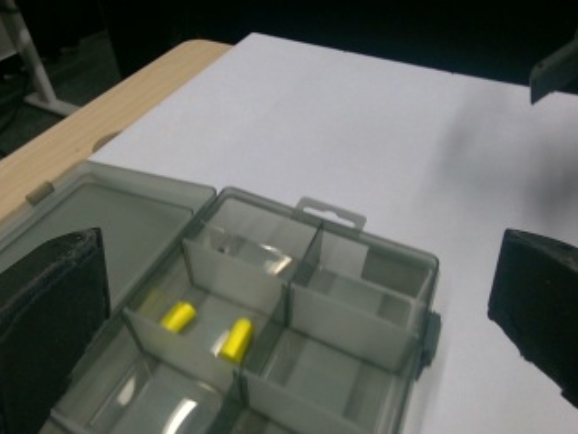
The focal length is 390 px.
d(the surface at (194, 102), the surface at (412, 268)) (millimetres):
278
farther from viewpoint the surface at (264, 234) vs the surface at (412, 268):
surface at (264, 234)
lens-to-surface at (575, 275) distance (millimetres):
74
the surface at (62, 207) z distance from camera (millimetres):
275
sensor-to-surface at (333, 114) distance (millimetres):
380
